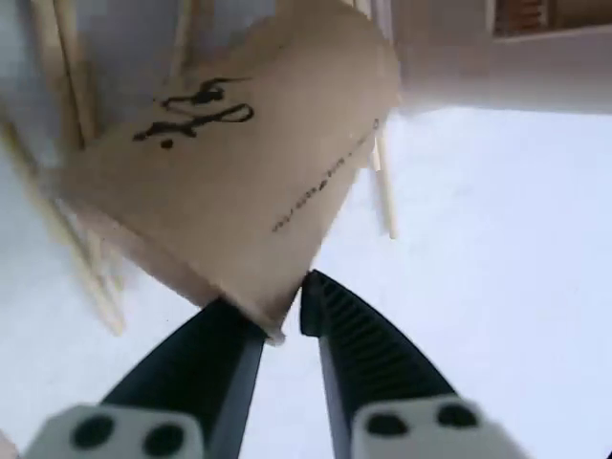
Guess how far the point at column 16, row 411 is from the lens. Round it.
6 inches
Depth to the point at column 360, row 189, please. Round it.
8 inches
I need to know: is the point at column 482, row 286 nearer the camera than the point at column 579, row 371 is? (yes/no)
yes
